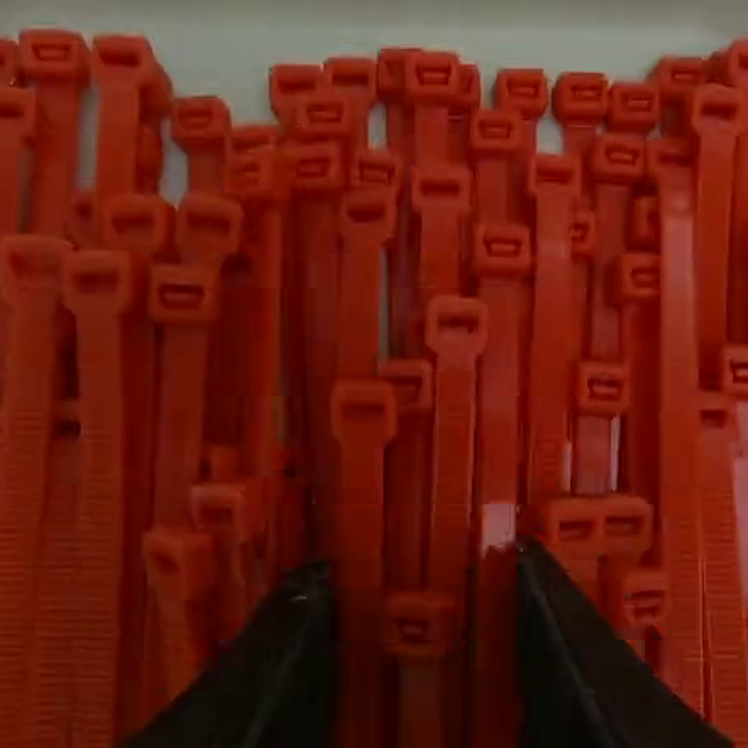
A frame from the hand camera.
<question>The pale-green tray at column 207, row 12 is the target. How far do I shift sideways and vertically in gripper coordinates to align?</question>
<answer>left 0.039 metres / up 0.075 metres</answer>
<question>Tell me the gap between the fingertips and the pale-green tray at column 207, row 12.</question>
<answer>0.105 metres</answer>
